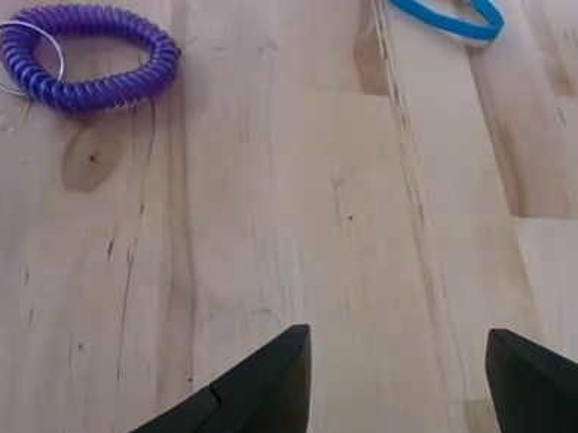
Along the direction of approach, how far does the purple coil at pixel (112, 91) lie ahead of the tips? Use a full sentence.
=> In the gripper's forward direction, the gap from the tips to the purple coil at pixel (112, 91) measures 0.07 m.
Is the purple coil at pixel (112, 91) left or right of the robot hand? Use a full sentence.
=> Relative to the gripper, the purple coil at pixel (112, 91) is on the left.
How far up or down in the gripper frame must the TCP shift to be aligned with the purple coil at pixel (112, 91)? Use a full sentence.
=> In the wrist view, the vertical jog that puts the tool tip in line with the purple coil at pixel (112, 91) is 0.06 m up.
